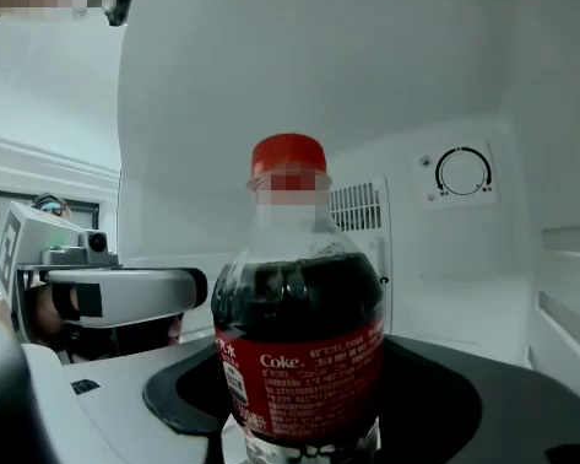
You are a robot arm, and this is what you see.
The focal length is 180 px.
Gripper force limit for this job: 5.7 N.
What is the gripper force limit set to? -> The gripper force limit is 5.7 N.
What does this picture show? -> A gripper holds a bottle of cola with a red cap inside what looks like an open, empty refrigerator, with part of a robot visible at the left.
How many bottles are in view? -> One bottle.
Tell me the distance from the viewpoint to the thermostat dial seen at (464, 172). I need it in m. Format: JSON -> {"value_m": 0.108}
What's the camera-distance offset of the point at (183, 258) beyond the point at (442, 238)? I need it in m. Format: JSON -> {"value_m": 0.126}
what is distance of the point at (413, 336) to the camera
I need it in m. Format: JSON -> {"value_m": 0.136}
